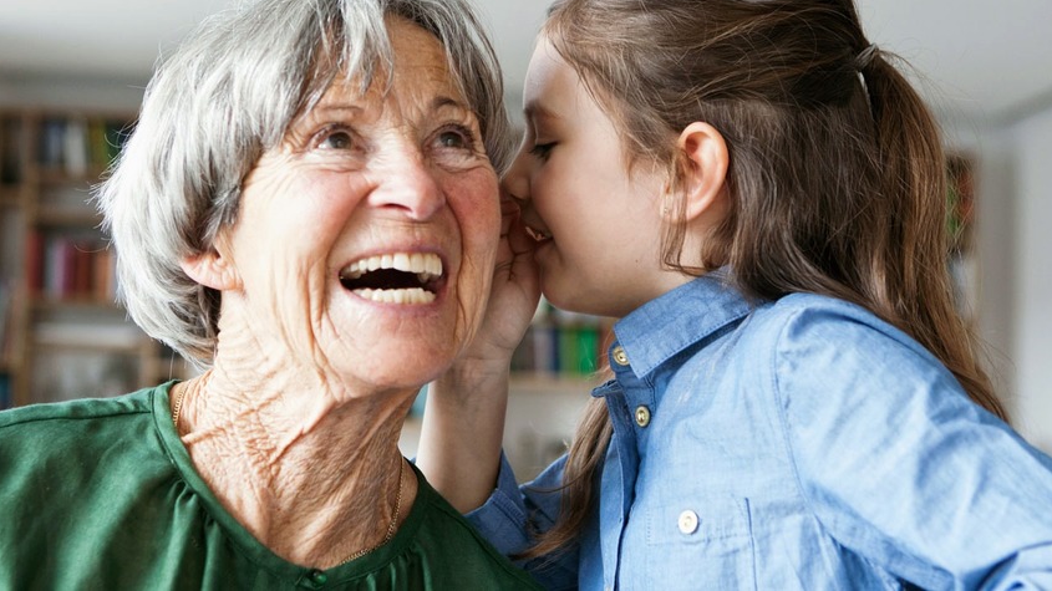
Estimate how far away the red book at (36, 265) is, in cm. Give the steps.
Edge pixels: (36, 227), (33, 295)
Physical size ≈ 35.5 cm
Size in the image = √((36 - 33)² + (295 - 227)²) = 68 px
Focal length ≈ 1330 px
Depth = focal length · physical size / size in the image = 1330 · 35.5 / 68 = 694.3 cm
